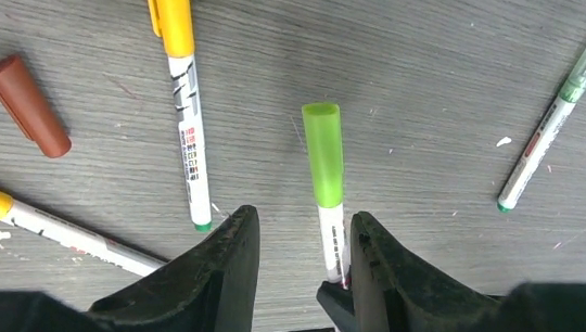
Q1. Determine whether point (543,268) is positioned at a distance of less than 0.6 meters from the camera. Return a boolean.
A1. True

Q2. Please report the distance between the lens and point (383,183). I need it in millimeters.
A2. 279 millimeters.

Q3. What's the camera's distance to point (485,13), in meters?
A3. 0.220 meters.

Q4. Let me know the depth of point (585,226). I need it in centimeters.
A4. 40.8 centimeters.

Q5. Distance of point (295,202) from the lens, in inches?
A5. 10.4 inches.

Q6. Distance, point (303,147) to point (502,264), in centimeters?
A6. 25.9 centimeters.

